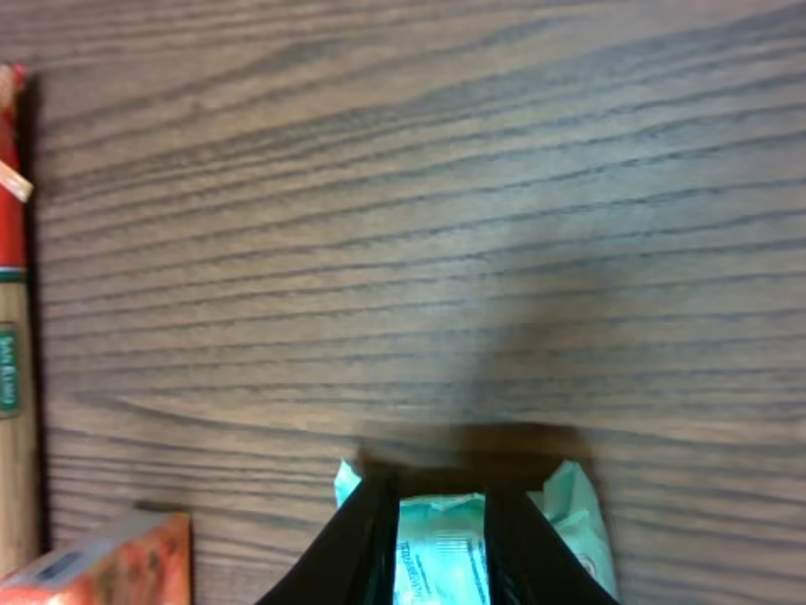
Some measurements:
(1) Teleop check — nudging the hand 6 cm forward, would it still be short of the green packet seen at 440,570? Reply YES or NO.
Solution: NO
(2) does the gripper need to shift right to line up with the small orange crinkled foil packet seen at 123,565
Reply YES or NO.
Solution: NO
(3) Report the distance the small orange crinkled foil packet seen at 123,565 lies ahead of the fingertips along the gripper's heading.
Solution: Approximately 4.1 cm
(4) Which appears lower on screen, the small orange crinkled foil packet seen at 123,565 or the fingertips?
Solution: The small orange crinkled foil packet seen at 123,565
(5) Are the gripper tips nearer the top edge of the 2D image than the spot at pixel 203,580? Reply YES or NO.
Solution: YES
